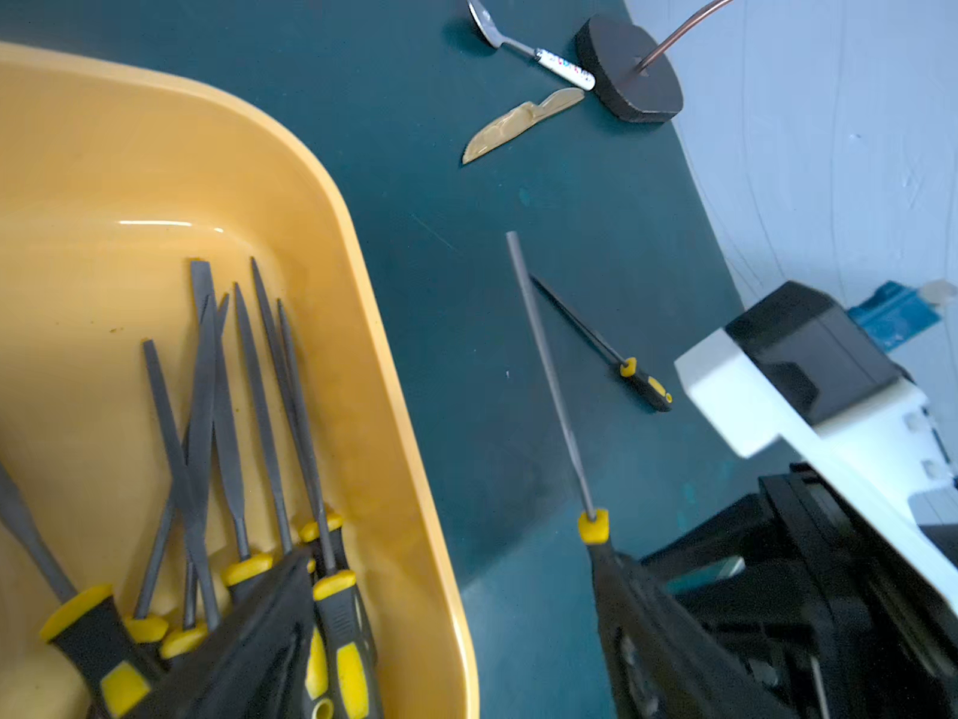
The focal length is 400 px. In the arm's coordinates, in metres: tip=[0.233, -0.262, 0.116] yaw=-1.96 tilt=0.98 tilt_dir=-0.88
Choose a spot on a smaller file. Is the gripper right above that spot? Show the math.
Smaller file: at (608, 348)
Going straight down, the gripper lands at: (336, 550)
Gap right in the image ~ 0.217 m
Gap up in the image ~ 0.130 m
Image right, in the arm's axes = (cos(yaw), sin(yaw)) = (cos(-1.96), sin(-1.96)) = (-0.379, -0.925)
Image up, in the arm's axes = (-sin(yaw), cos(yaw)) = (0.925, -0.379)
Move = gap right * image right + gap up * image up = 0.217 * (-0.379, -0.925) + 0.130 * (0.925, -0.379) = (0.038, -0.250) m
New position = tip + move = (0.233, -0.262) + (0.038, -0.250) = (0.271, -0.512) m
Distance to move = sqrt(0.038**2 + (-0.250)**2) = 0.253 m
Lined up (within 0.02 m)? 0.253 >= 0.02, so no
